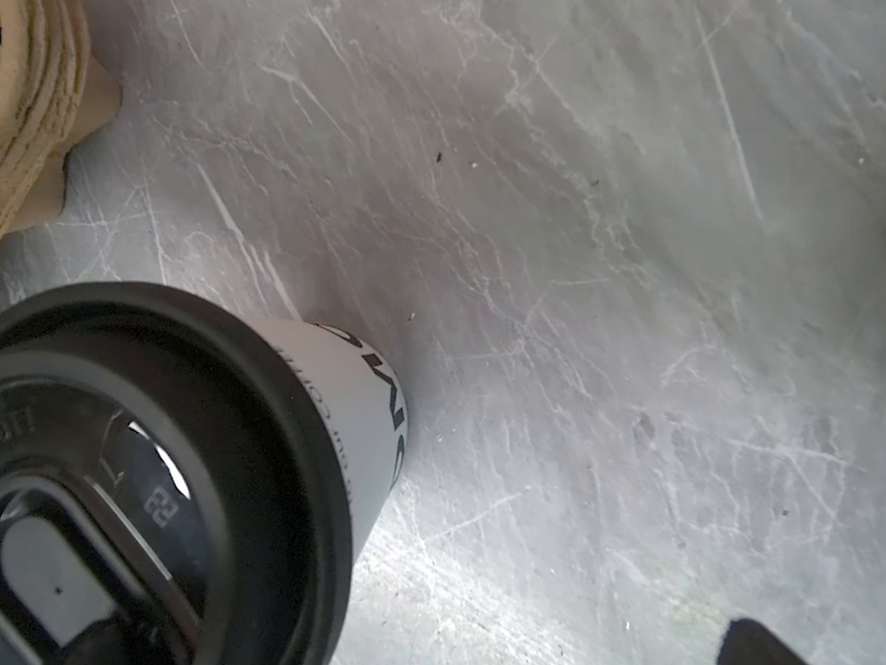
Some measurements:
If grasping right here misses the black lid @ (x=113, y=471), should the retry be further to the right or left in the camera view? -> Left.
If you read the photo like a line of English text, does the black lid come after or before the middle? -> Before.
